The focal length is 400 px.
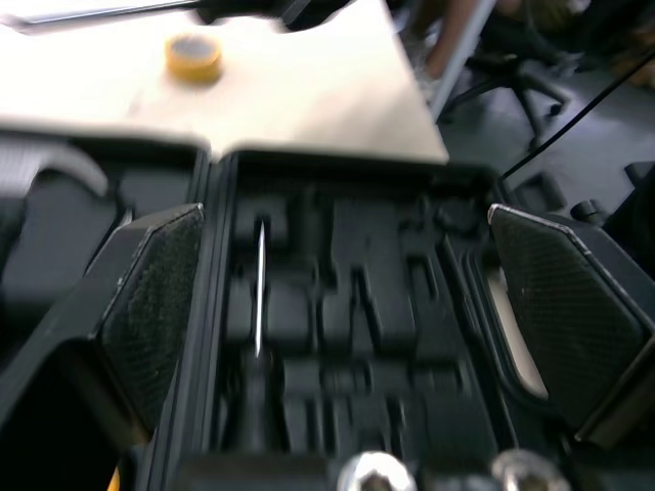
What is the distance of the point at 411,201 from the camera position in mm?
275

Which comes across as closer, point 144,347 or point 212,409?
point 144,347

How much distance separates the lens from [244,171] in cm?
25.9

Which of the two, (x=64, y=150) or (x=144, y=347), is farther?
(x=64, y=150)

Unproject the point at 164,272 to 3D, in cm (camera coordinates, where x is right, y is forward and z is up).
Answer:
(-3.0, 7.4, -0.5)

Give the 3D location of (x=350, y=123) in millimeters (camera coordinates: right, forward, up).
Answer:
(21, 356, 107)

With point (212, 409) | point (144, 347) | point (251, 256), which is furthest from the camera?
point (251, 256)

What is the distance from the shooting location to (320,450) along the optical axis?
0.165m

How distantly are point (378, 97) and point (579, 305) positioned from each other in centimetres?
35.7

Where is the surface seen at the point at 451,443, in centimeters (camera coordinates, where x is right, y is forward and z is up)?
(5.6, 17.7, -8.9)

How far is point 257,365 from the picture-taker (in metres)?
0.179

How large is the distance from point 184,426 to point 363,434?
0.246 ft

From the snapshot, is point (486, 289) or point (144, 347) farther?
point (486, 289)

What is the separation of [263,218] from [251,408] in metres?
0.113

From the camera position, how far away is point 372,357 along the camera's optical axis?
19.9 centimetres

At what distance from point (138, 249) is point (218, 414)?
122 mm

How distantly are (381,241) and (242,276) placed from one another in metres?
0.087

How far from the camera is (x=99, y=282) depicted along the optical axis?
0.061 m

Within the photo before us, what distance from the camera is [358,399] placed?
0.603 feet

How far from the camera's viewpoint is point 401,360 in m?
0.201

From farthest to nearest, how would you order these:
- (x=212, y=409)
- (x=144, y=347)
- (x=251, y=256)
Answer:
(x=251, y=256), (x=212, y=409), (x=144, y=347)

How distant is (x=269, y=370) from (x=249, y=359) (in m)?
0.011

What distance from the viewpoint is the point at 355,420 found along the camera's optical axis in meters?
0.177
